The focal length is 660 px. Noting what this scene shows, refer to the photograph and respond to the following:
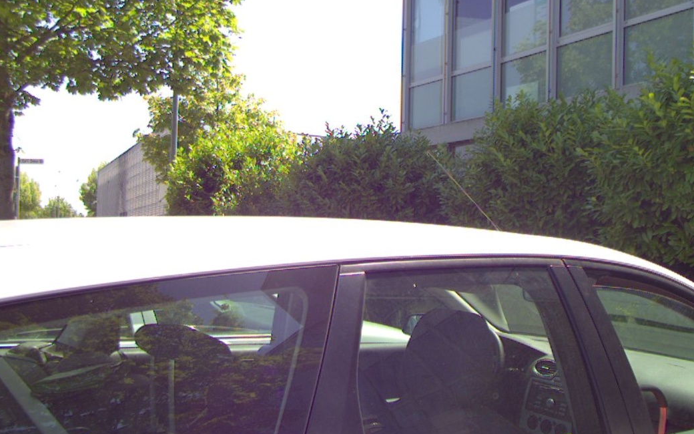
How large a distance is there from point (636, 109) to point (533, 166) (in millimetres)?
1645

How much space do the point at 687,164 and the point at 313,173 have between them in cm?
553

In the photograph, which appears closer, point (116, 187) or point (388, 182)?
point (388, 182)

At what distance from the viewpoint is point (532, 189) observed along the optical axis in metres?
7.26

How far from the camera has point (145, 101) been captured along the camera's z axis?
781 inches

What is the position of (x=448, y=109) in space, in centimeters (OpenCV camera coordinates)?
(199, -203, 1325)

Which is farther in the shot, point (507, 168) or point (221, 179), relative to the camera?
point (221, 179)

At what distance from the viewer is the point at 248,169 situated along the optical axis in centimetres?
1187

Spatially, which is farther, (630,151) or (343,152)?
(343,152)

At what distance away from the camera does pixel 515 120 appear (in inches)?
303

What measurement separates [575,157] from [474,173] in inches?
49.6

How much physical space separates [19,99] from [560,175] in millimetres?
7389

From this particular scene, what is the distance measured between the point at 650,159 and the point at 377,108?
6.00 meters

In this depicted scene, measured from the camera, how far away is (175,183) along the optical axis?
12.8 metres

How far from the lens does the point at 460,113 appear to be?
12866 millimetres

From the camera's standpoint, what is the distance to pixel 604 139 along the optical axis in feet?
19.6

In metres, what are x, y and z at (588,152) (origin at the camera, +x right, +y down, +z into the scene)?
(2.50, -0.64, 7.01)

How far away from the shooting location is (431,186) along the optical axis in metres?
8.39

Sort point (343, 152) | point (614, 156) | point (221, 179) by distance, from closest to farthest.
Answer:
point (614, 156)
point (343, 152)
point (221, 179)

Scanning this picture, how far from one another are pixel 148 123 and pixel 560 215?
15875 mm

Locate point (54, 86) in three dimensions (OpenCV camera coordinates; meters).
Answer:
(-5.27, -2.26, 11.63)

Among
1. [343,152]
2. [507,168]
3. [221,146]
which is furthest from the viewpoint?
[221,146]

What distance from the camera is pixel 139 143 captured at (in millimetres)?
19596
